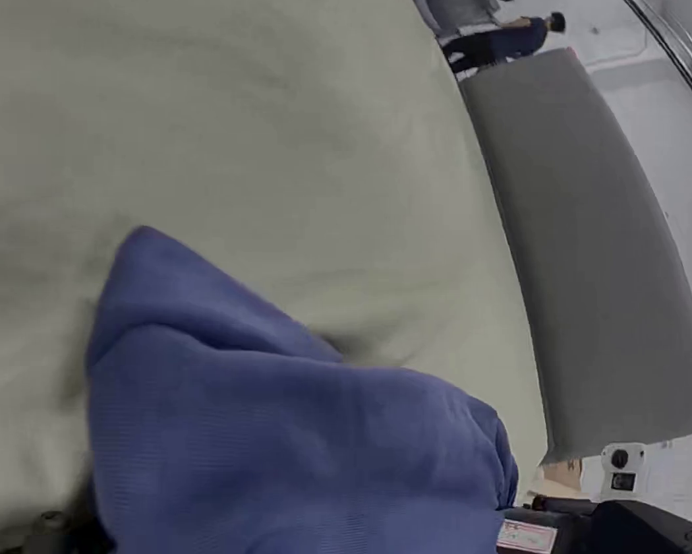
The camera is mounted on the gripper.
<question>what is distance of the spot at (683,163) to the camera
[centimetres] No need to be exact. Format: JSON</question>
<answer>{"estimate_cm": 494}</answer>
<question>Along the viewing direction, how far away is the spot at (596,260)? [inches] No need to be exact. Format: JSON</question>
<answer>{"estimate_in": 36}</answer>
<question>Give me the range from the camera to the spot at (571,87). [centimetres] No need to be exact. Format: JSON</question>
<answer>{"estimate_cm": 111}</answer>
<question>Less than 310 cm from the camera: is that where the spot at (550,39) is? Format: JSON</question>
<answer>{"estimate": false}</answer>
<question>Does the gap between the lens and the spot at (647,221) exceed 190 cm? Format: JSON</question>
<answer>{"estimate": false}</answer>
